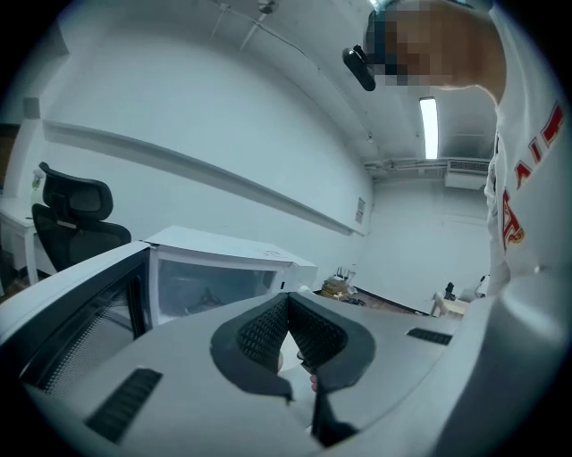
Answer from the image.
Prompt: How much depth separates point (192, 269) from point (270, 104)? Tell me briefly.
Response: Around 0.79 meters, I think.

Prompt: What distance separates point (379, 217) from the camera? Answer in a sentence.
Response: I'd estimate 3.03 meters.

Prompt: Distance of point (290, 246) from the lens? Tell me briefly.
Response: Roughly 1.85 meters.

